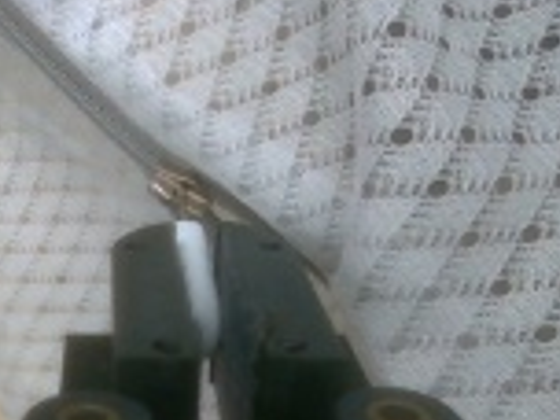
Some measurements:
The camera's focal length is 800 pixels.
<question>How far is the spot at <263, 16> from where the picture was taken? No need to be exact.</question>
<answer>approximately 14 centimeters</answer>
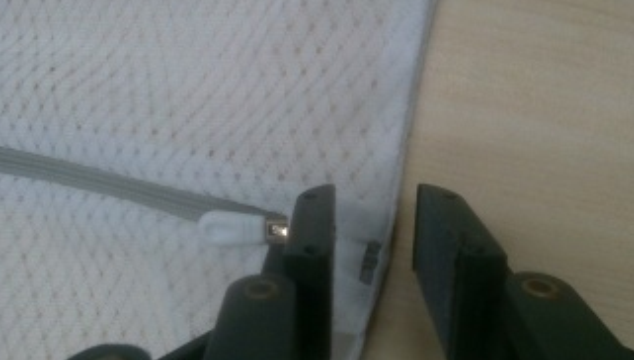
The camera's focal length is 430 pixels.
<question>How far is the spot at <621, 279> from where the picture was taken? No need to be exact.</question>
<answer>approximately 11 centimeters</answer>
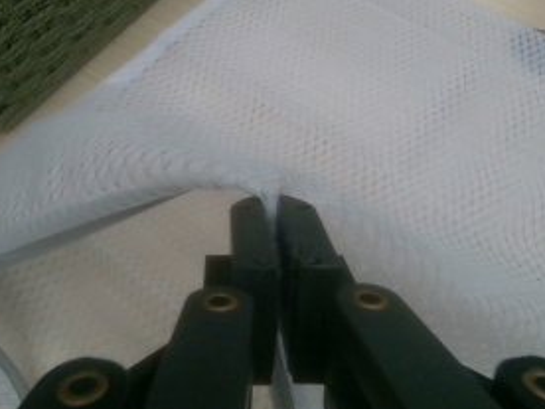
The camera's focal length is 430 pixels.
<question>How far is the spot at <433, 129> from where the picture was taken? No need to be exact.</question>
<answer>approximately 30 centimeters</answer>
